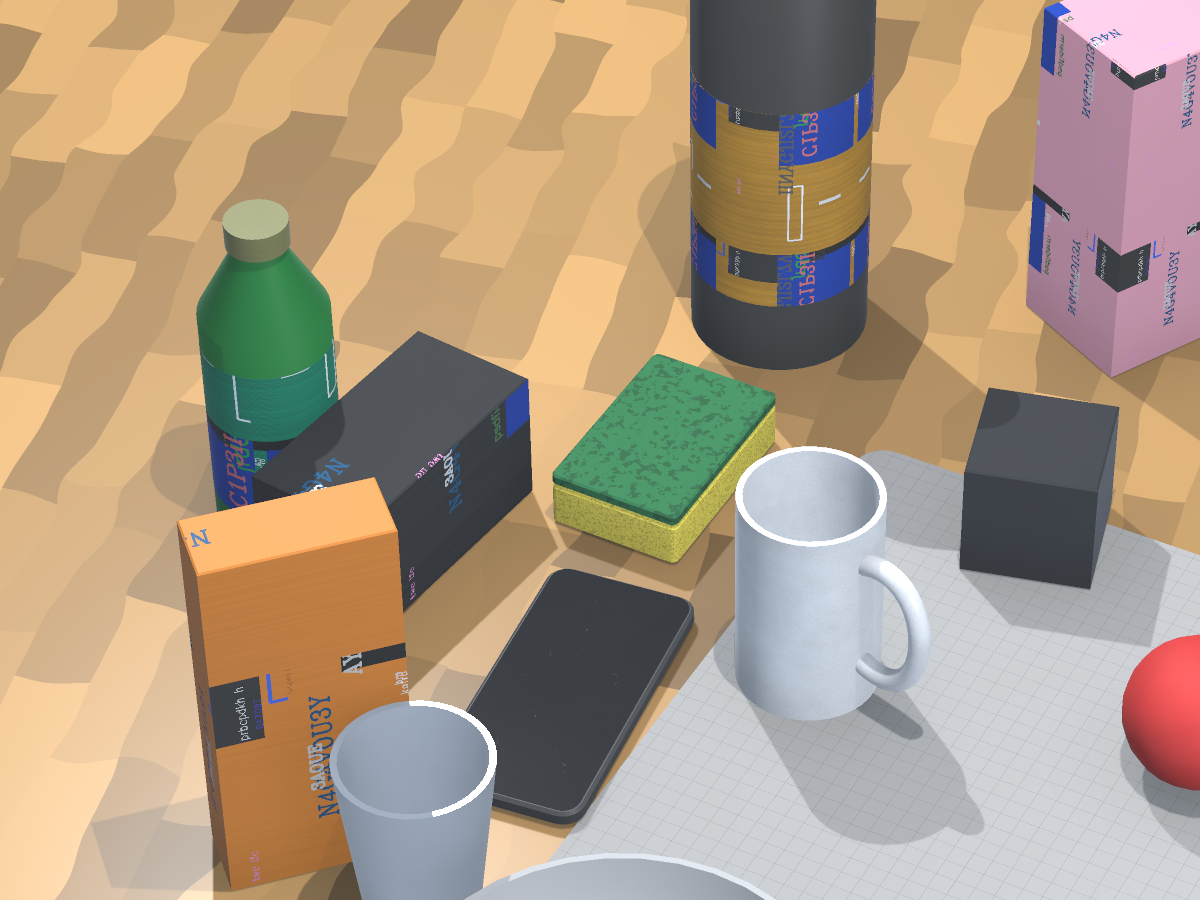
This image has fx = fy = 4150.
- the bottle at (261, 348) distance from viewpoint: 1.88 m
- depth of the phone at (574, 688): 1.86 m
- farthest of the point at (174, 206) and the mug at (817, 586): the point at (174, 206)
